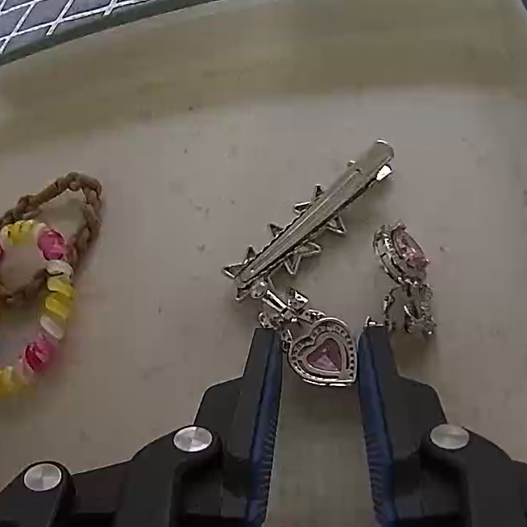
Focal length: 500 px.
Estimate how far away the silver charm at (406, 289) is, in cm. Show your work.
True span ~ 3.0 cm
Endpoints: (397, 222), (412, 331)
Apparent span = sqrt((412 - 397)**2 + (331 - 222)**2) = 110 px
Depth = focal length * true span / apparent span = 500 * 3.0 / 110 = 13.6 cm
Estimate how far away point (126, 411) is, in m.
0.134
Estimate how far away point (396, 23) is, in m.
0.177
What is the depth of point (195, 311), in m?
0.146
